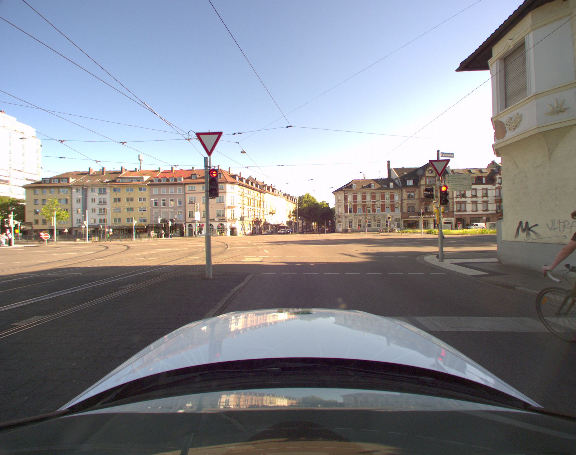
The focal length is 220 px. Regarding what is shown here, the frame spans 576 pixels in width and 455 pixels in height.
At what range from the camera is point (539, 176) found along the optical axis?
641cm

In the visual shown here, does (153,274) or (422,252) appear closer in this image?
(153,274)

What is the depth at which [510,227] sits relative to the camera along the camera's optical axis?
7259mm

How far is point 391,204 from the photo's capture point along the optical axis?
57.4 meters

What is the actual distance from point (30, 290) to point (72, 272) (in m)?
2.73

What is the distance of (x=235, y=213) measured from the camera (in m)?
59.2

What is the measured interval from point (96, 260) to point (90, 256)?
2.56m

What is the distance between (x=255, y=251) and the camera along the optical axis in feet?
43.8

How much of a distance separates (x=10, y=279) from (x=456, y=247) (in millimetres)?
20723

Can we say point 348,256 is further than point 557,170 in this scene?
Yes

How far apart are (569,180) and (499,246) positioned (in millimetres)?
2767

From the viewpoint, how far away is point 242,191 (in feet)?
206

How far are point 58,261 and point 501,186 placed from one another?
19.4 meters

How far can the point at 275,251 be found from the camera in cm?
1293

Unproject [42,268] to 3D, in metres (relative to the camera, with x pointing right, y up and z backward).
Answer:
(-9.94, -1.65, -8.59)

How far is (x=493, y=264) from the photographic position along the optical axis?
7520 millimetres

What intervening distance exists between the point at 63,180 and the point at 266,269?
81929mm

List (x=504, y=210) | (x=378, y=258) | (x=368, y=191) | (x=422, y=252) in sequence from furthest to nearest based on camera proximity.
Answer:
(x=368, y=191)
(x=422, y=252)
(x=378, y=258)
(x=504, y=210)

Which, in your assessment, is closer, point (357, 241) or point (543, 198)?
point (543, 198)

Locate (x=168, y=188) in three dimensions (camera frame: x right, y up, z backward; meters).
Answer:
(-33.53, 10.19, -58.40)

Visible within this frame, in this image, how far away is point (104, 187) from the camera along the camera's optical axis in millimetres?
58633

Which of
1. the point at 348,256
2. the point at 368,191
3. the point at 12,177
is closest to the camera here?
the point at 348,256

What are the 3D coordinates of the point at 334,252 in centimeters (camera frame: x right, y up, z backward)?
(246, -149, -1250)
